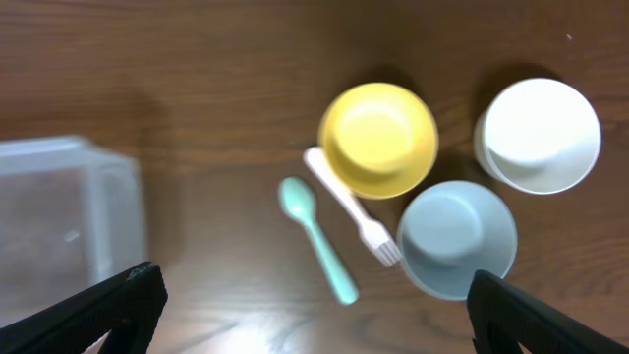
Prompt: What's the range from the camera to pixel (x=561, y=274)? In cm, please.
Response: 36.2 cm

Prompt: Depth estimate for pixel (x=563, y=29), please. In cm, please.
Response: 37.3 cm

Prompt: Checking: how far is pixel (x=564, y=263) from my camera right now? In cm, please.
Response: 36.2 cm

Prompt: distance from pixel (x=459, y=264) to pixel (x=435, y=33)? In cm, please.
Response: 26.8 cm

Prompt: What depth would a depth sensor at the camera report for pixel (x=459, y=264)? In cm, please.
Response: 35.9 cm

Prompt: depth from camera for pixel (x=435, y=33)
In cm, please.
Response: 37.4 cm

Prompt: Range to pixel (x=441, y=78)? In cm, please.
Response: 37.2 cm

